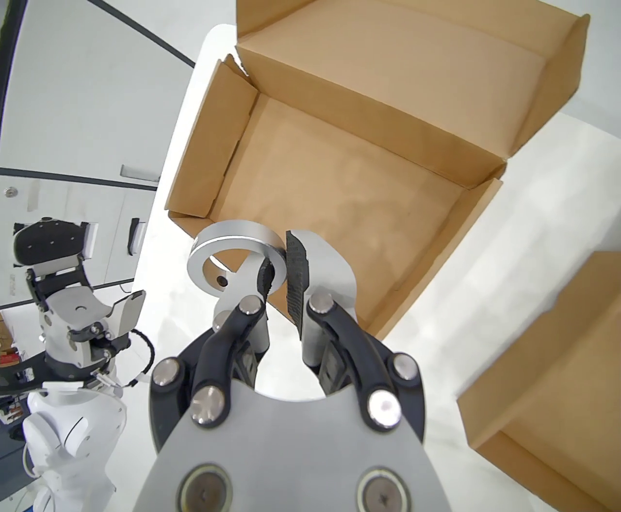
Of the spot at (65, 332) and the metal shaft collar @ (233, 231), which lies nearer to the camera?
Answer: metal shaft collar @ (233, 231)
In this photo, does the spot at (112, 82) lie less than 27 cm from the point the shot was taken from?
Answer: No
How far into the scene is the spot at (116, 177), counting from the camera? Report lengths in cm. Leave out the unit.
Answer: 58.7
